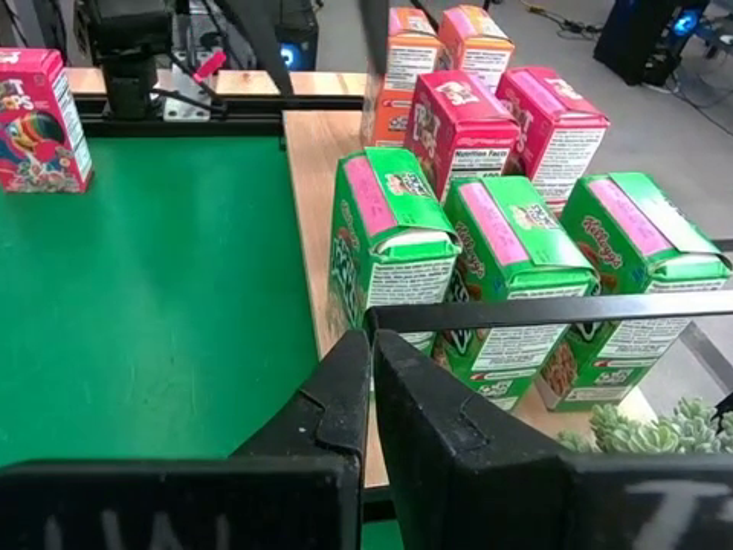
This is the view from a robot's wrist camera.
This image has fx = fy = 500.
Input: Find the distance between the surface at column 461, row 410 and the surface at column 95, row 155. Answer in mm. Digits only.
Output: 542
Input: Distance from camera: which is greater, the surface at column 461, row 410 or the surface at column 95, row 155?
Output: surface at column 95, row 155
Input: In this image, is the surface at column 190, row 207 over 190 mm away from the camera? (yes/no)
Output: yes
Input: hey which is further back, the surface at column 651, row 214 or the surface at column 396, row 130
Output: surface at column 396, row 130
